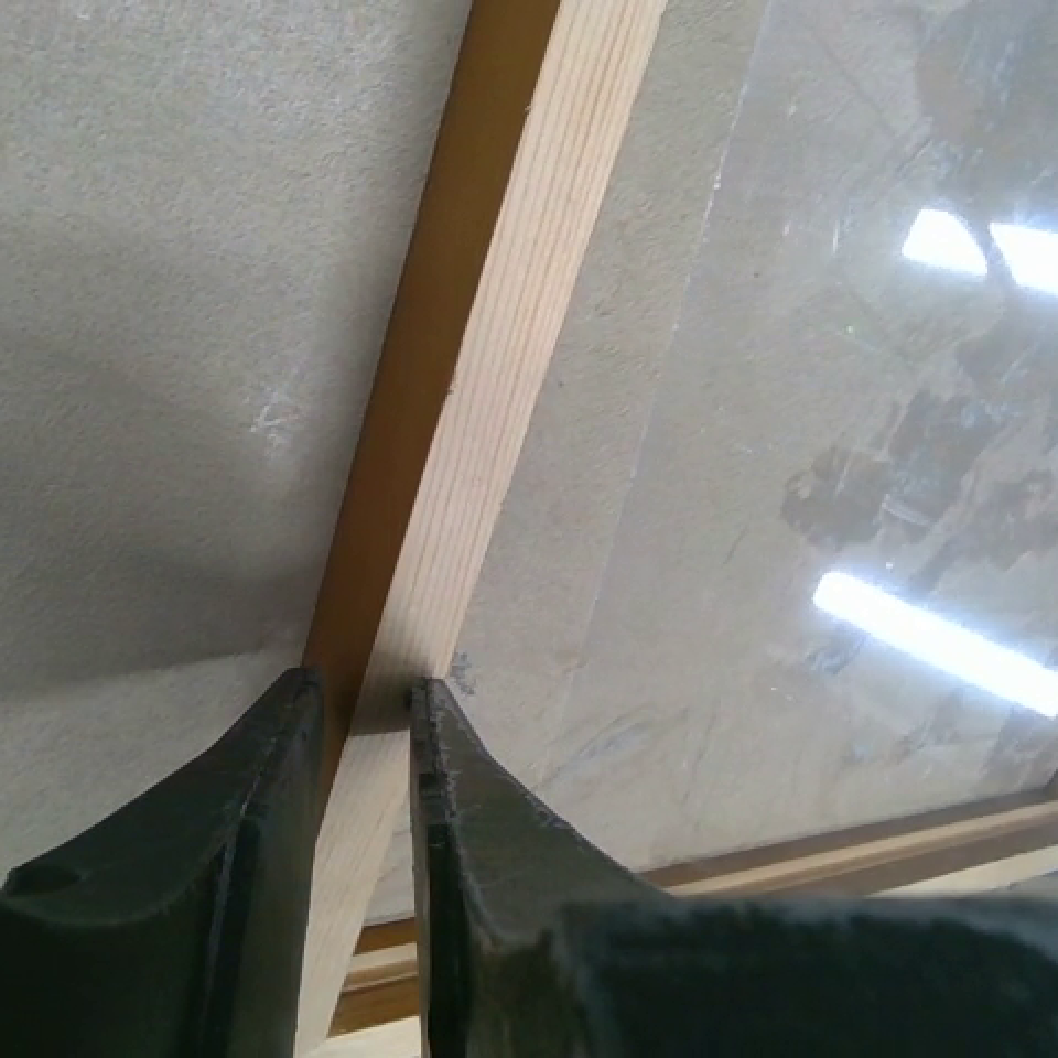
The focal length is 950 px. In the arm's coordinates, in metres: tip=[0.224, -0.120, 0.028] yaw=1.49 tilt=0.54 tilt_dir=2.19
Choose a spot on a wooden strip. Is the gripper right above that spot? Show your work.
Wooden strip: at (554, 54)
Going straight down, the gripper lands at: (365, 693)
Gap right in the picture ≈ 0.026 m
Gap up in the picture ≈ 0.089 m
Picture right, in the arm's axes = (cos(yaw), sin(yaw)) = (cos(1.49), sin(1.49)) = (0.081, 0.997)
Picture up, in the arm's axes = (-sin(yaw), cos(yaw)) = (-0.997, 0.081)
Move = gap right × picture right + gap up × picture up = 0.026 × (0.081, 0.997) + 0.089 × (-0.997, 0.081) = (-0.087, 0.033) m
Goal = tip + move = (0.224, -0.120) + (-0.087, 0.033) = (0.137, -0.087) m
Length of the move = √((-0.087)² + 0.033²) = 0.093 m
Lined up (within 0.02 m)? 0.093 ≥ 0.02, so no
